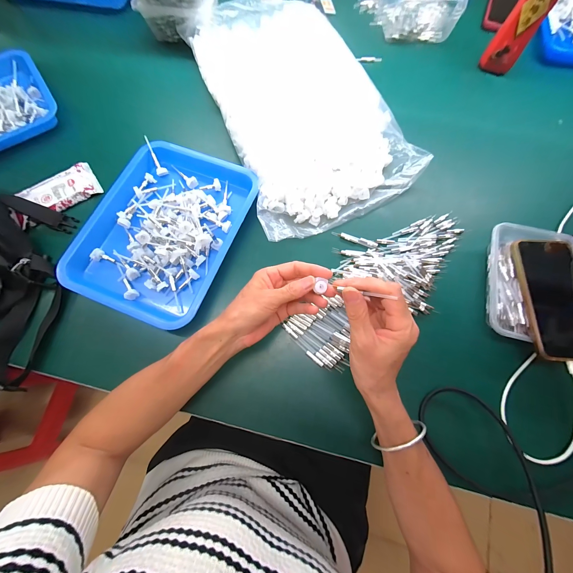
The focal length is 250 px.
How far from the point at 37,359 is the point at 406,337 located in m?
0.480

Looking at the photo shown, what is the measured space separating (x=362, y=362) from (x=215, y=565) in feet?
0.708

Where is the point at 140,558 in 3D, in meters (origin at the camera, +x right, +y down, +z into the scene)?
(-0.120, 0.223, 0.203)

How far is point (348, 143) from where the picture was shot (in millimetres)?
451

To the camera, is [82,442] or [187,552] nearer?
[187,552]

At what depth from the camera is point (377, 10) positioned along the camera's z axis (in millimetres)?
576

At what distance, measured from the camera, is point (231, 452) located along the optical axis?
0.424m

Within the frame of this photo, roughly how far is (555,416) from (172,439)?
58.5cm

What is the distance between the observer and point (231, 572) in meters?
0.213

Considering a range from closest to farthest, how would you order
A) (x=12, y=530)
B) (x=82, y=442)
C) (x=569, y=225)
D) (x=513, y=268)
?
(x=12, y=530), (x=82, y=442), (x=513, y=268), (x=569, y=225)

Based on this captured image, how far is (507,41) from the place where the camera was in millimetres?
471

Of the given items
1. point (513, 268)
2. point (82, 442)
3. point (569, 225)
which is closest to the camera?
point (82, 442)

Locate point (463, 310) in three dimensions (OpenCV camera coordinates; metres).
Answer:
(0.273, 0.038, 0.382)

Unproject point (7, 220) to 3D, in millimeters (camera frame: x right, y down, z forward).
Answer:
(-428, -101, 379)

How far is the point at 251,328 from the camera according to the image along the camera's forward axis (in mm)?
280

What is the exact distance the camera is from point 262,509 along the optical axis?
1.007 ft

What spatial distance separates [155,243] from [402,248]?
38.8cm

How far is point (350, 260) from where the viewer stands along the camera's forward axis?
1.274ft

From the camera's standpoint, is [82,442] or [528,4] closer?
[82,442]

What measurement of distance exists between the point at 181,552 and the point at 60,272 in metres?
0.376

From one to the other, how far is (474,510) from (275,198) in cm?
135.1

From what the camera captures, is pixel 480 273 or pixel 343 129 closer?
pixel 480 273

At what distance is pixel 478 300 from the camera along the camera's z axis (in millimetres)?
379
